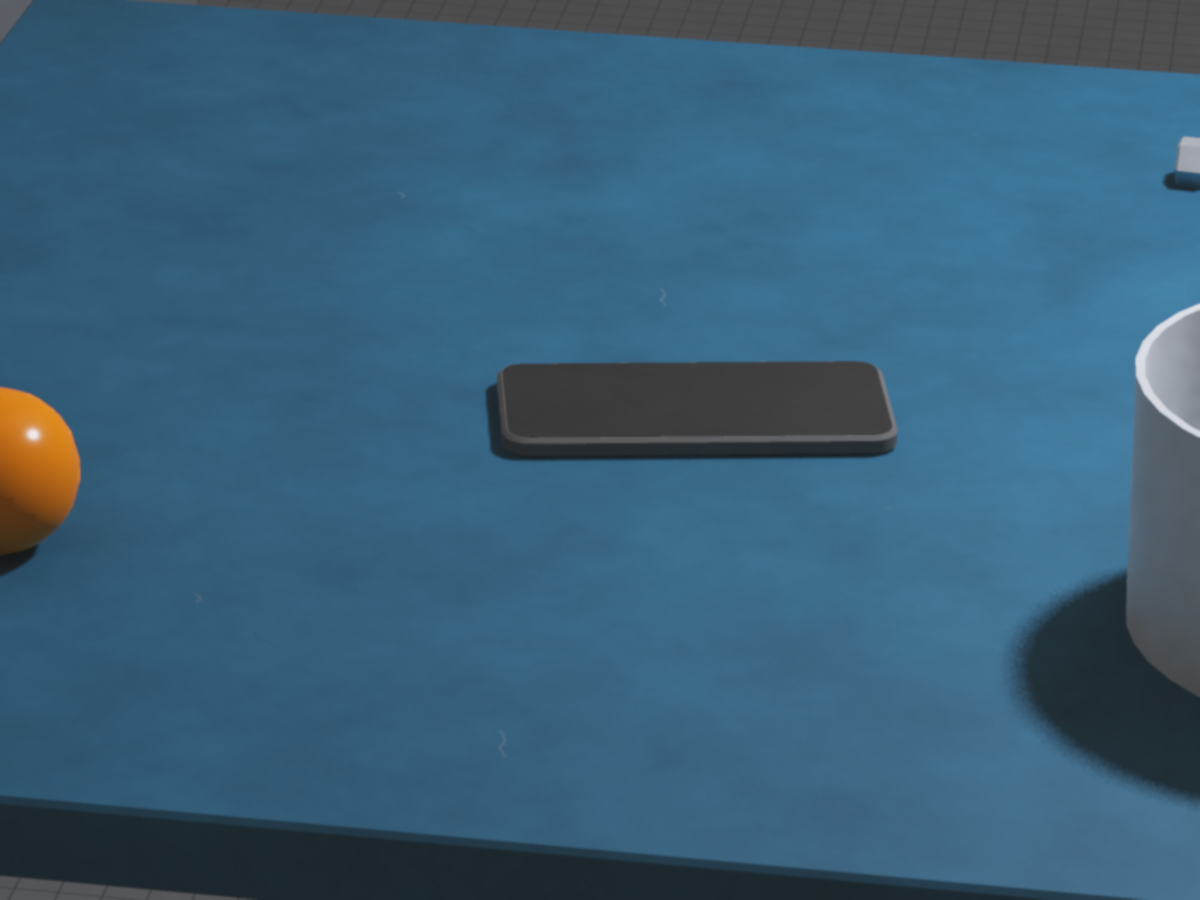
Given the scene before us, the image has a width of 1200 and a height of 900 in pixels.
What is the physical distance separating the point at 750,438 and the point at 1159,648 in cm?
21.6

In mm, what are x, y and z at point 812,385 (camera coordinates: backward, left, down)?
(-1878, -81, -25)

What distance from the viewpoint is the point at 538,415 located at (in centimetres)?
184.9

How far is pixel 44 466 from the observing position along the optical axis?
1.726 metres

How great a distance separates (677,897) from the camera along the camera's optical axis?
1568 millimetres

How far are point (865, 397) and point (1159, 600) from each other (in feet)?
0.733

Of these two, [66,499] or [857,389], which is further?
[857,389]

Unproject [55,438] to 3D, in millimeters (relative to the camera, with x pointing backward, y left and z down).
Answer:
(-1733, 191, -4)

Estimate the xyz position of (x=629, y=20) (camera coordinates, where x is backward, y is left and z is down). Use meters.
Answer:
(-4.935, -0.030, -0.430)

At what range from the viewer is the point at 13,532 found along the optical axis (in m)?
1.728

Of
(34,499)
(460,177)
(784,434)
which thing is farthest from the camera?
(460,177)

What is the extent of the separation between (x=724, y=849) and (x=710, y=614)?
0.166 m

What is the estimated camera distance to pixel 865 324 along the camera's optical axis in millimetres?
1953

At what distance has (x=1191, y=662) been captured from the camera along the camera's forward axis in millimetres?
1669

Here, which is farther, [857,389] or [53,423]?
[857,389]

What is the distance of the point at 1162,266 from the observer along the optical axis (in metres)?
2.013

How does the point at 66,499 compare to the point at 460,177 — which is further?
the point at 460,177

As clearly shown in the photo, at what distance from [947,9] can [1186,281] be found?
3008mm

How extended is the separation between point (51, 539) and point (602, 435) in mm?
213

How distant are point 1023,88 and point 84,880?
0.758 metres

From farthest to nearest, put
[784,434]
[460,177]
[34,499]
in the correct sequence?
1. [460,177]
2. [784,434]
3. [34,499]

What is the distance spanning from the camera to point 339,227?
6.676 ft

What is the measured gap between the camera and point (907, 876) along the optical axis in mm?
1556
